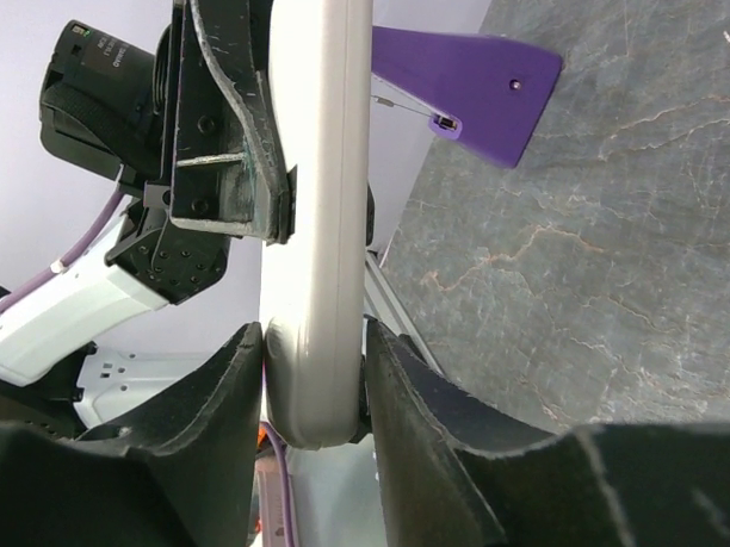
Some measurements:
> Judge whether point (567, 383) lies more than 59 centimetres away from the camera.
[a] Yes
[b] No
[b]
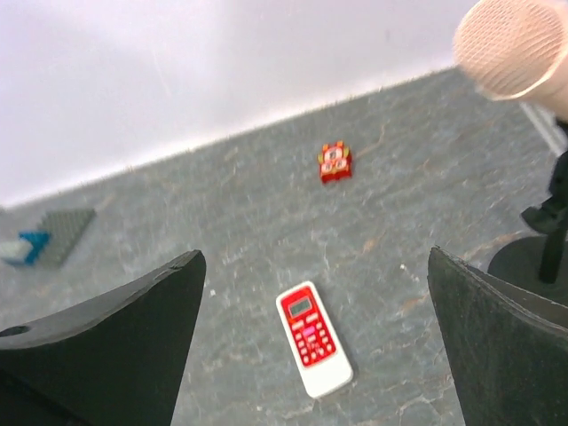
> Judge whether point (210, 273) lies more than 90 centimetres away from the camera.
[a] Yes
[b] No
[b]
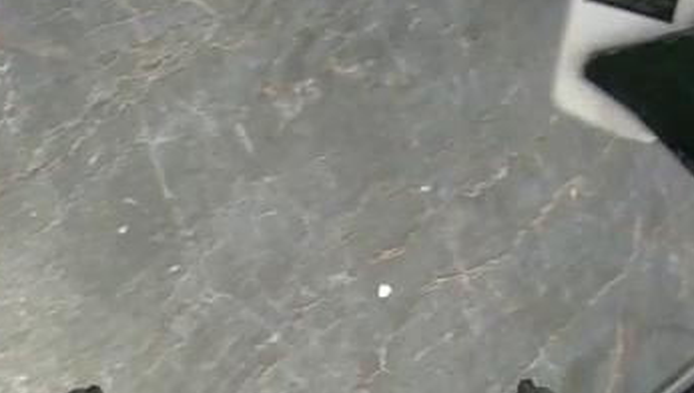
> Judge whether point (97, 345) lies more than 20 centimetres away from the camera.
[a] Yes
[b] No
[a]
